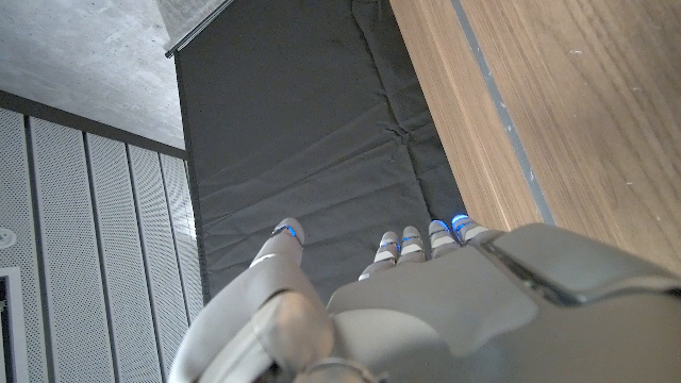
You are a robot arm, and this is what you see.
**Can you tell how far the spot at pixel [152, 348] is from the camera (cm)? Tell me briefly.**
127.1 cm.

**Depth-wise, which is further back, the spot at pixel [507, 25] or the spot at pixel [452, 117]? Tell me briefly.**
I think the spot at pixel [452, 117].

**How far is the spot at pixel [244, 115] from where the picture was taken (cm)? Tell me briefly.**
The camera is 85.1 cm from the spot at pixel [244, 115].

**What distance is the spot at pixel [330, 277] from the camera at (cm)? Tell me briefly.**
The camera is 68.7 cm from the spot at pixel [330, 277].

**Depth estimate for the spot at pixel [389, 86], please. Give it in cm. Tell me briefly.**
It's 64.6 cm away.

